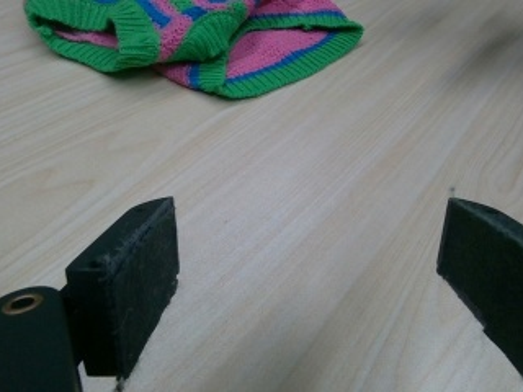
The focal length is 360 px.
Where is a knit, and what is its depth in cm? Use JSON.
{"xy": [232, 48], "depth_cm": 26.0}
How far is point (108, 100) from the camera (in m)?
0.217
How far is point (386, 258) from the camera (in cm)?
16.9
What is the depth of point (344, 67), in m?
0.263
